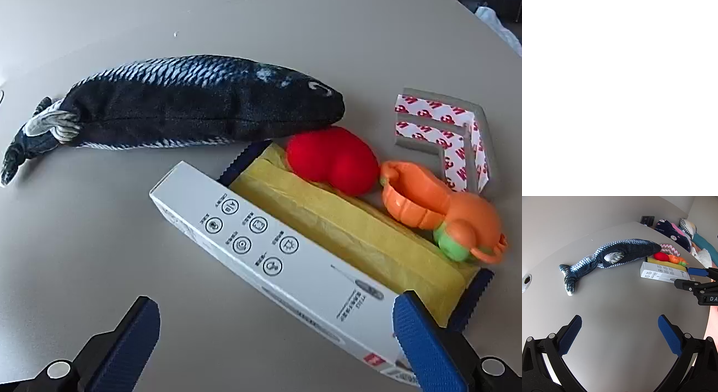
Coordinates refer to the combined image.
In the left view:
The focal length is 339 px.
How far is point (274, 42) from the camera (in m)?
0.268
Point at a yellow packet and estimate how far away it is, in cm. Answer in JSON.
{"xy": [347, 224], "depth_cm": 15.5}
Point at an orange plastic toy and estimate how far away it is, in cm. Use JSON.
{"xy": [446, 213], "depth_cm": 14.5}
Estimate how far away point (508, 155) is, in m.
0.191
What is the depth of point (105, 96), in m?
0.158
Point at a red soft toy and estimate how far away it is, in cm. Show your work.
Pixel: (333, 158)
Edges: (287, 141), (379, 173)
Apparent size = sqrt((379 - 287)^2 + (173 - 141)^2) = 97 px
Actual size: about 4.9 cm
Distance from the camera = focal length * actual size / apparent size = 339 * 4.9 / 97 = 17.1 cm
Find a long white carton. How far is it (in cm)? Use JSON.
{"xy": [275, 263], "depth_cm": 14.1}
